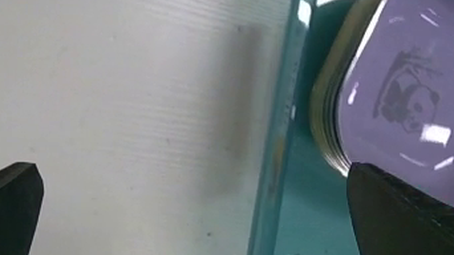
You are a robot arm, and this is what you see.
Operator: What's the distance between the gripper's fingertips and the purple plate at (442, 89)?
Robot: about 279 mm
